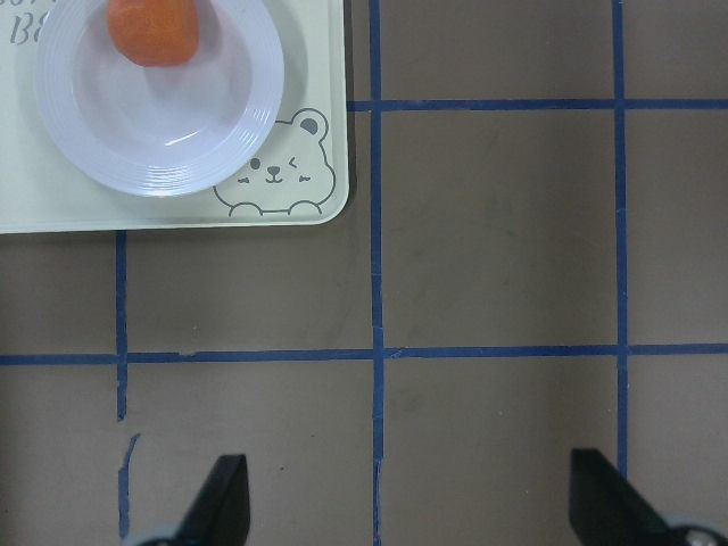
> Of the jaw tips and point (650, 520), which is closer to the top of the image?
The jaw tips
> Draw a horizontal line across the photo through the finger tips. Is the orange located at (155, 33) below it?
No
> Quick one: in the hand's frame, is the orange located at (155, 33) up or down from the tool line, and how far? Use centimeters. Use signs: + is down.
-22.3
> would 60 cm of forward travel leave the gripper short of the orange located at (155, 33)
No
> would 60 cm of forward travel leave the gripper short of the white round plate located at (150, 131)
No
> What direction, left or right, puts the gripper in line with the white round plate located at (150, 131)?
left
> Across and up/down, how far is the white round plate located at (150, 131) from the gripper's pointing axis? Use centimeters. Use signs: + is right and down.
-21.7, -15.3
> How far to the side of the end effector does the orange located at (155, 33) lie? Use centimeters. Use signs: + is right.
-18.7
